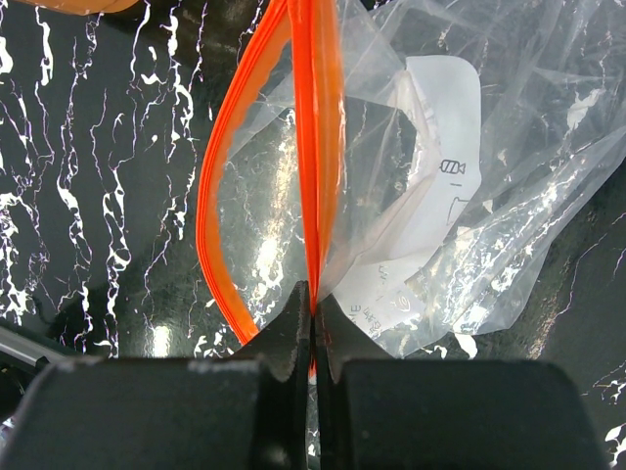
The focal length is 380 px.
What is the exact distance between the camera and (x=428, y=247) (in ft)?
0.959

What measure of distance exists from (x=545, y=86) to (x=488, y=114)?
37mm

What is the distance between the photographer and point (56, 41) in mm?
332

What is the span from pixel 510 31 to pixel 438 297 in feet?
0.619

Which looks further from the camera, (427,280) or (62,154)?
(62,154)

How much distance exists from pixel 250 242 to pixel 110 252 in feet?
0.509

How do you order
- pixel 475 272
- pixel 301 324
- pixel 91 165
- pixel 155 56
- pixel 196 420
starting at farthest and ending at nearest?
pixel 91 165, pixel 155 56, pixel 475 272, pixel 301 324, pixel 196 420

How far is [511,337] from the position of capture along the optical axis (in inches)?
11.56

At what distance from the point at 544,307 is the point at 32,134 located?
1.559ft

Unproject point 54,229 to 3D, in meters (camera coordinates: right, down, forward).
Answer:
(-0.270, -0.010, 0.389)

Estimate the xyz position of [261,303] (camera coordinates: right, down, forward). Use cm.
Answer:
(-5.0, 5.7, 34.5)

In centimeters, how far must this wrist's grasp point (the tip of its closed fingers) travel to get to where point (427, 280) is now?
17.4

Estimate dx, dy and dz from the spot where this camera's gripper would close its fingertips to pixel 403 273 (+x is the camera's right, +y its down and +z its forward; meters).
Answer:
(0.069, 0.007, 0.149)

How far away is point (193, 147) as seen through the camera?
32.3cm

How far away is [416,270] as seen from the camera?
0.298m

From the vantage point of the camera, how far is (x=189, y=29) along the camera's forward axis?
298 millimetres

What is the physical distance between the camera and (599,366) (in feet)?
0.925

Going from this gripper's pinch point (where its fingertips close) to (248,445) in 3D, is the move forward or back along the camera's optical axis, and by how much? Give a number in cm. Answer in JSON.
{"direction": "back", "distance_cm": 11.4}

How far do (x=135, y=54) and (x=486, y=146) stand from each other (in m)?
0.288

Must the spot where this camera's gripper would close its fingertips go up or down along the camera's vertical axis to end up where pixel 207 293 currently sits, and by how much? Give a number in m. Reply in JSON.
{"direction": "down", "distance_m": 0.031}

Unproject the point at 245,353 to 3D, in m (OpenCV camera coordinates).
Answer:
(-0.015, 0.024, 0.081)

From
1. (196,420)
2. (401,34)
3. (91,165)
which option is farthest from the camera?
(91,165)

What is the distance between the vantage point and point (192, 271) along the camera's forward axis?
0.357 metres

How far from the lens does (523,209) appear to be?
0.878 feet

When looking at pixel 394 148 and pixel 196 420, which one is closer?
pixel 196 420

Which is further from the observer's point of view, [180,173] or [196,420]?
[180,173]

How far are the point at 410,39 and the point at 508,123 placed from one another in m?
0.088
